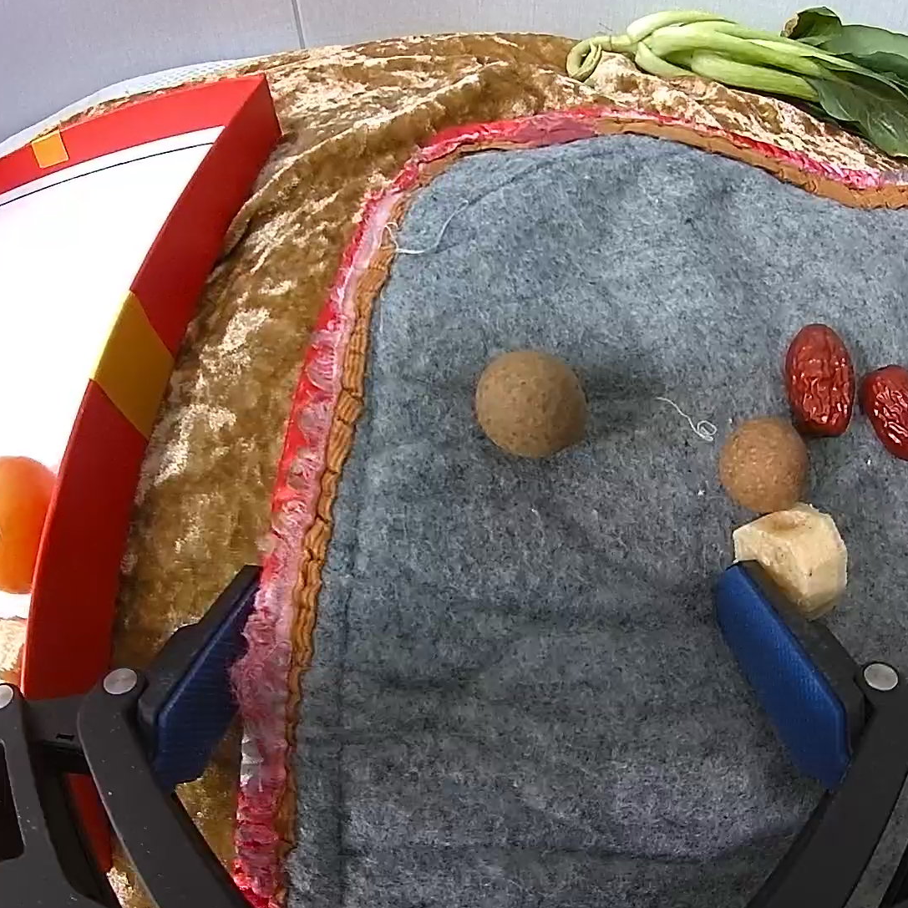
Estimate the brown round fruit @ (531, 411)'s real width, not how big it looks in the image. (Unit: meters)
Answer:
About 0.023 m, judging by the image.
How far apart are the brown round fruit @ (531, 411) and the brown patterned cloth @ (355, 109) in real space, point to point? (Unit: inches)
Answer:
It's about 6.6 in.
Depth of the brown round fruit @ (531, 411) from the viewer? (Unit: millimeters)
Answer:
It's roughly 100 mm from the lens.
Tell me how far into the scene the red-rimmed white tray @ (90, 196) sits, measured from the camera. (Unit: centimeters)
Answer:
Estimated at 15.9 cm.
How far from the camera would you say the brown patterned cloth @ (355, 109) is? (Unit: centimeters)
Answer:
Approximately 18.3 cm.
